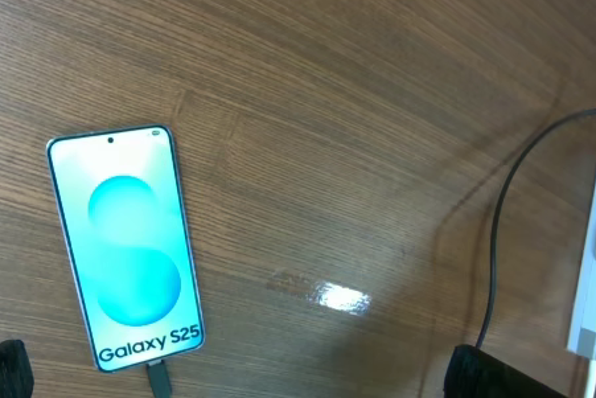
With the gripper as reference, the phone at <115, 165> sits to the left.
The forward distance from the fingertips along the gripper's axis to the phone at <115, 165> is 0.16 meters.
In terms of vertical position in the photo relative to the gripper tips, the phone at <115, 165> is further up.
